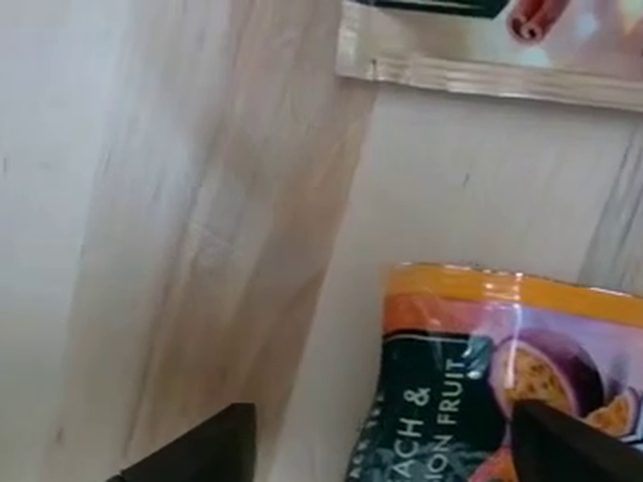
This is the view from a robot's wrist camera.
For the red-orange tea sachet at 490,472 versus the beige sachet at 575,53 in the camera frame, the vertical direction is down.
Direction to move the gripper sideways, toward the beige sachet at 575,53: right.
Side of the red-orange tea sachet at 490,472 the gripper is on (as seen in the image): left
